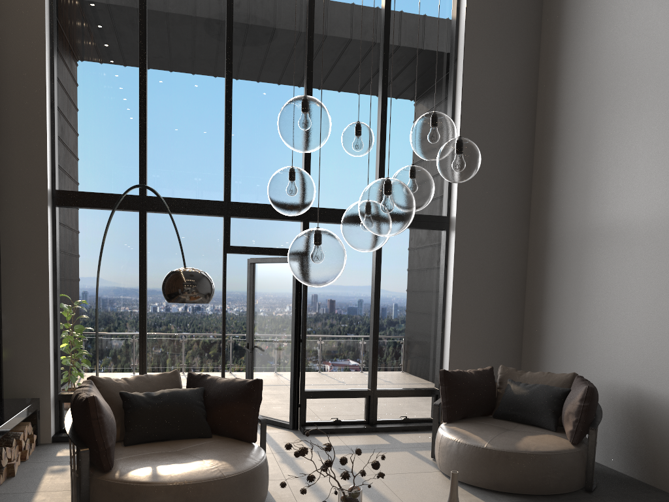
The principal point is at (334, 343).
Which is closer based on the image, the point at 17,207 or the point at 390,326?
the point at 17,207

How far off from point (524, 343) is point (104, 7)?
5.79 meters

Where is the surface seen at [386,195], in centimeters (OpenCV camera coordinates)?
(21, -59, 227)

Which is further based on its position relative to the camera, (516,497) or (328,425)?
(328,425)

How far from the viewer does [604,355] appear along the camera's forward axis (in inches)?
218

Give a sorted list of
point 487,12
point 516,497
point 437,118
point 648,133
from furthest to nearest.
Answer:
point 487,12, point 648,133, point 516,497, point 437,118

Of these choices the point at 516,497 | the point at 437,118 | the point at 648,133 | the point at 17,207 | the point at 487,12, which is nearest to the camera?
the point at 437,118

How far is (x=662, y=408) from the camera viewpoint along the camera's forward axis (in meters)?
4.87

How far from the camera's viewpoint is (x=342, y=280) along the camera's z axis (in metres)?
6.57

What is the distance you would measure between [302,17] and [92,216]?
10.2 feet

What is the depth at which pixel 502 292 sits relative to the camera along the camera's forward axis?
679 centimetres

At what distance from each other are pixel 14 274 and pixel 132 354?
4.40 feet

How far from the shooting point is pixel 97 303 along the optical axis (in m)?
5.00

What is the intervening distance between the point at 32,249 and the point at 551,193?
5.46 meters

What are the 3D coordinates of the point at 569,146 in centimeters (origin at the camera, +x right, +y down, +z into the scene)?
(250, -211, 609)

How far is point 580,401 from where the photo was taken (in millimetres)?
4720

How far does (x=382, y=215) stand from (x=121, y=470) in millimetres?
2509

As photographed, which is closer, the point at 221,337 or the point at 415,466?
the point at 415,466

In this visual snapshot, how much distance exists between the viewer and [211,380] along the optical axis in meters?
4.70

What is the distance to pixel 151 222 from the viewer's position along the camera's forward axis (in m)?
6.01

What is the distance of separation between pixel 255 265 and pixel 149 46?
252cm

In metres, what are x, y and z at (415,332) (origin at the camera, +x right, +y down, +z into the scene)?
(0.97, -0.14, 6.85)

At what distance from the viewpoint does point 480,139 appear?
653 cm
